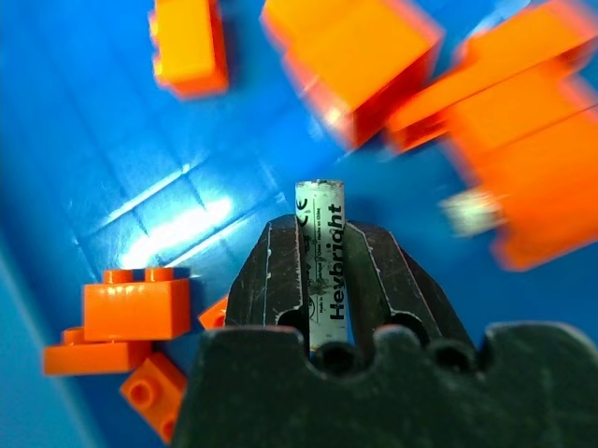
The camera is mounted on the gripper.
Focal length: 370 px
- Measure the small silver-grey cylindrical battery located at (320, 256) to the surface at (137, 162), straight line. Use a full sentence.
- Measured in 3D, the distance from the small silver-grey cylindrical battery located at (320, 256) to the surface at (137, 162) is 0.083m.
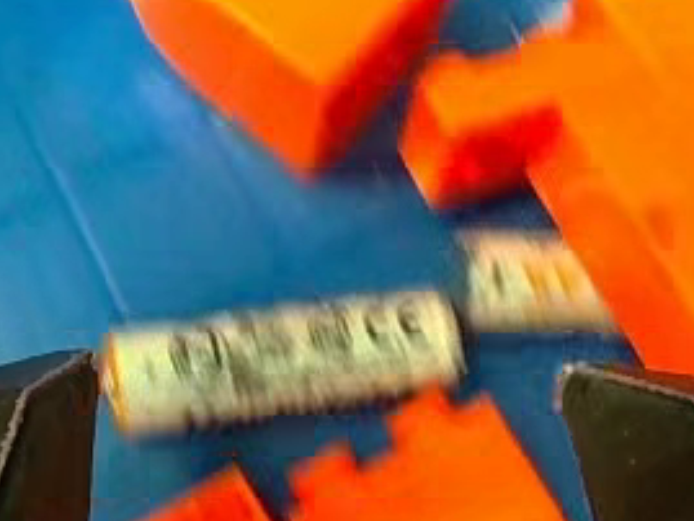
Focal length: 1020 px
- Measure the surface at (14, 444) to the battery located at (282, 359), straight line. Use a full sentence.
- Measured in 3D, the distance from the surface at (14, 444) to the battery located at (282, 359) is 0.058m.
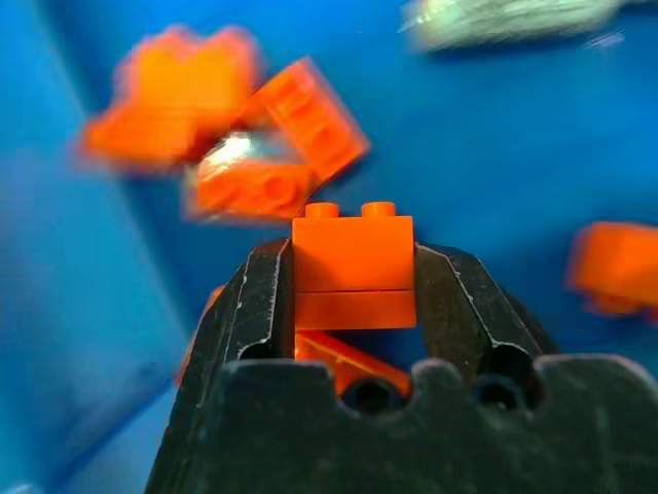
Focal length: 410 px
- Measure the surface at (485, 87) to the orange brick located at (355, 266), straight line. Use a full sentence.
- Measured in 3D, the distance from the surface at (485, 87) to the orange brick located at (355, 266) is 0.071m.
